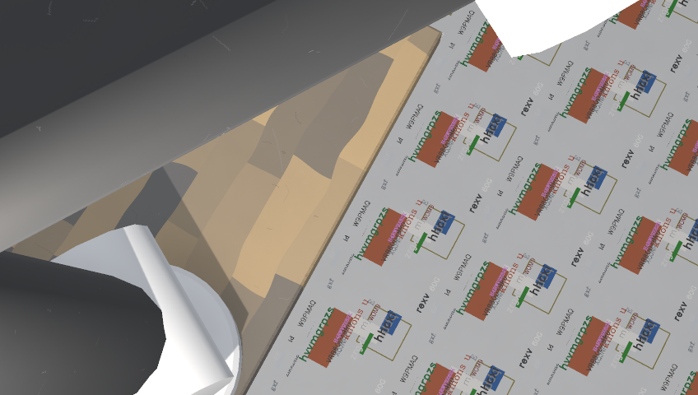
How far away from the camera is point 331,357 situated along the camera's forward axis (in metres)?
1.91

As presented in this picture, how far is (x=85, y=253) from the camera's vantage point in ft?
2.61

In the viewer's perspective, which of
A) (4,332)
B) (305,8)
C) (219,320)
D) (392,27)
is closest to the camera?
(305,8)

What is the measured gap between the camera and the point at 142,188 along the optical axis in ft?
3.29

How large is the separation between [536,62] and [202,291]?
114.6cm

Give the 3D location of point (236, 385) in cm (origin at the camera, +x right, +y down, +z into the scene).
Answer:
(-8.3, 14.0, 96.4)

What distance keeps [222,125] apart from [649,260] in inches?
64.66

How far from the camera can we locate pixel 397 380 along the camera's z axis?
1.90 metres

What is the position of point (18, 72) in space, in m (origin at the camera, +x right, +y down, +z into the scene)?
(-0.084, -0.032, 0.329)

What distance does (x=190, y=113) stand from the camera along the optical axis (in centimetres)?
35.6

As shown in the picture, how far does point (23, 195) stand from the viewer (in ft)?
1.11

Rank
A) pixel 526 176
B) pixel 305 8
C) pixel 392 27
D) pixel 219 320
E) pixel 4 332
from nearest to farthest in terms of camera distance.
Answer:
pixel 305 8
pixel 392 27
pixel 4 332
pixel 219 320
pixel 526 176

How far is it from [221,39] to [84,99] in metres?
0.04

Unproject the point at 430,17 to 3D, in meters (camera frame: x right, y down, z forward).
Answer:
(0.025, -0.055, 0.396)

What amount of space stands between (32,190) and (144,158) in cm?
3.4

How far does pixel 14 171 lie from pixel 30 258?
0.32 metres

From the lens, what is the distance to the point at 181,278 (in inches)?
37.63

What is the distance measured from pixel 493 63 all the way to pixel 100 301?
54.66 inches

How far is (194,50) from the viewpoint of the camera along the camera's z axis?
0.35 m

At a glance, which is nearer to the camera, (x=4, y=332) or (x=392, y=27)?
(x=392, y=27)

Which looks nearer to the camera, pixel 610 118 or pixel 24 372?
pixel 24 372

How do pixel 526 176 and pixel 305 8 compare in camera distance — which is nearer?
pixel 305 8

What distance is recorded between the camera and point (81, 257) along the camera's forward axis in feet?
2.61
